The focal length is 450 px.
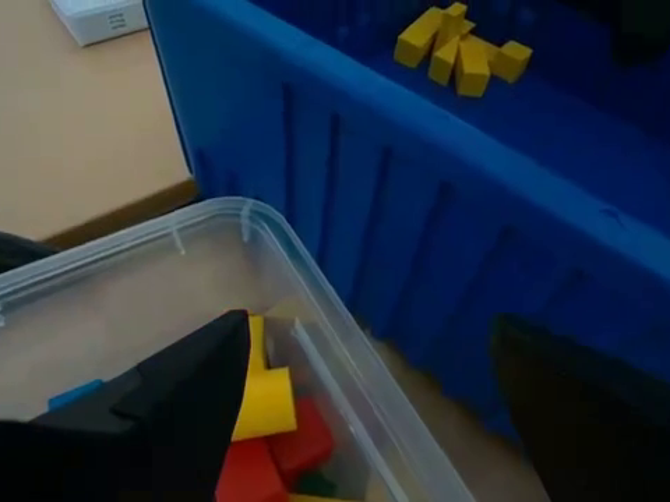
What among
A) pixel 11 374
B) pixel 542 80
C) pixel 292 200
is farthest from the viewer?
pixel 542 80

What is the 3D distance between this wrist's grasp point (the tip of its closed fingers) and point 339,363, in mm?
84

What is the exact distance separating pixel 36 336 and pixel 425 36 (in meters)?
0.471

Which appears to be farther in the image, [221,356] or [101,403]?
[221,356]

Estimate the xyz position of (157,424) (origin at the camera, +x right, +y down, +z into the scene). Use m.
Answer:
(-0.025, 0.024, 0.062)

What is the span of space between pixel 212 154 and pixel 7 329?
17.2cm

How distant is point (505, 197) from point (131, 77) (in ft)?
1.775

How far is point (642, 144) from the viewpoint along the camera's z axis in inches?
18.81

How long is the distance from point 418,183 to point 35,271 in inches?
6.89

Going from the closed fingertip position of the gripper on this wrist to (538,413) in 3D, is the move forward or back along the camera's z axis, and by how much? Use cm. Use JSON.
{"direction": "back", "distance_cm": 2.2}

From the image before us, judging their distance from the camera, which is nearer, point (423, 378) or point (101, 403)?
point (101, 403)

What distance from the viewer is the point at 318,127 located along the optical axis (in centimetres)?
21.7

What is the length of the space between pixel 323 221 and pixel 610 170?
1.128ft

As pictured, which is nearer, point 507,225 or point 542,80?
point 507,225

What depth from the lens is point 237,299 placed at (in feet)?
0.908

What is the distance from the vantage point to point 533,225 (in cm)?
15.2

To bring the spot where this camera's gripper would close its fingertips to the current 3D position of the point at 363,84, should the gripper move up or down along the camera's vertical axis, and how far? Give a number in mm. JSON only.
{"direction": "up", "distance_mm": 84}

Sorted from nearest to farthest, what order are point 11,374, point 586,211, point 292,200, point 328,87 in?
point 586,211 < point 328,87 < point 11,374 < point 292,200

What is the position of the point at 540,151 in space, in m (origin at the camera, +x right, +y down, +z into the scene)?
(0.213, -0.103, 0.466)

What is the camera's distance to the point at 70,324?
0.750 ft

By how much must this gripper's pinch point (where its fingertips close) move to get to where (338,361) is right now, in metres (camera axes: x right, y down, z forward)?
(-0.008, 0.027, 0.080)

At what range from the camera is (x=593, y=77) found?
49.0cm

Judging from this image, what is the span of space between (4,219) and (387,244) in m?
0.371

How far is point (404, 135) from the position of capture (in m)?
0.168

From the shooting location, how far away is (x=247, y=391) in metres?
0.210

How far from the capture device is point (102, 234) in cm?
42.6

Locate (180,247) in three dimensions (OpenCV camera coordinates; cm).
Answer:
(-7.8, -0.2, 22.8)
